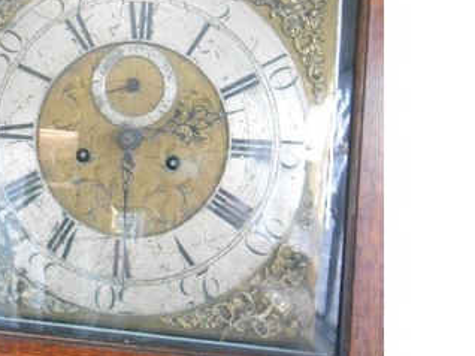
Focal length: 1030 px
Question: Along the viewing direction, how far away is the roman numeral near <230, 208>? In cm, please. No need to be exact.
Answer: 83

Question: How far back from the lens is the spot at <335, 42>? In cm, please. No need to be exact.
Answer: 83

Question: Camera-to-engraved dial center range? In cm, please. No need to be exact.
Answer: 84

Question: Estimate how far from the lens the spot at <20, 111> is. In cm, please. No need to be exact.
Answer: 85

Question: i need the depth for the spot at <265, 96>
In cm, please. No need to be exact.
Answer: 83

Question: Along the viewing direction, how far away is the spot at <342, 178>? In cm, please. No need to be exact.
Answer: 81

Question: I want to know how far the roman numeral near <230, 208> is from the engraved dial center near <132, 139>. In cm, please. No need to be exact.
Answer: 10

